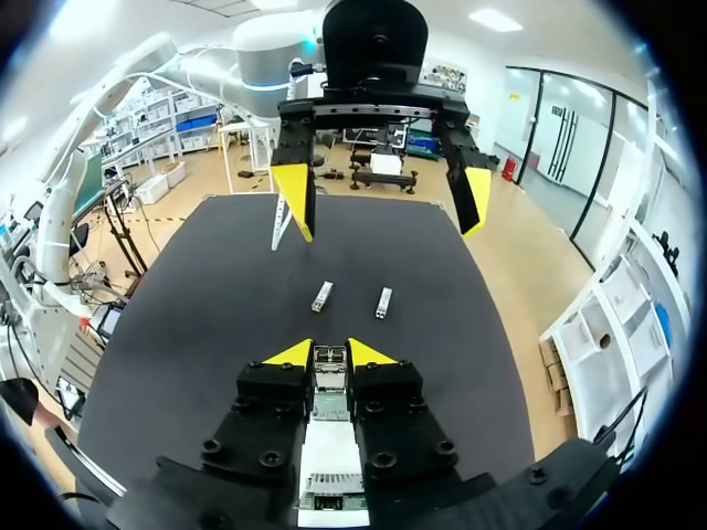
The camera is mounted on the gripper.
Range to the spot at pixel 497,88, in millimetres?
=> 2849 mm
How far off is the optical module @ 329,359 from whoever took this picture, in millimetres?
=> 112 mm
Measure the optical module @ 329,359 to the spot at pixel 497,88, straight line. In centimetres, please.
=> 536.1 cm
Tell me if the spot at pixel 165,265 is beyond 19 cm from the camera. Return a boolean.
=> true
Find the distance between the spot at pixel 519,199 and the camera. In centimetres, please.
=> 265.5 cm
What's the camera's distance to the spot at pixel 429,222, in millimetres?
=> 529 mm
